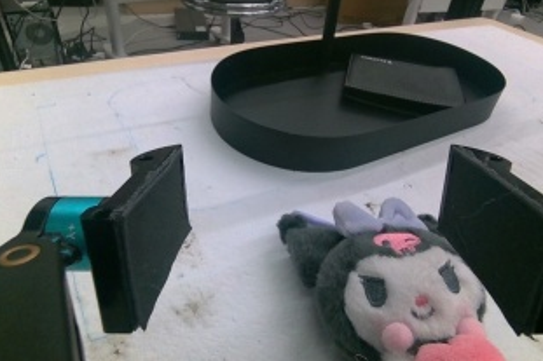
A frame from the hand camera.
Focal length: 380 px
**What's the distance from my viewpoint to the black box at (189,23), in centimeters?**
214.7

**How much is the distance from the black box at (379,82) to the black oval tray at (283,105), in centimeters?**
9.6

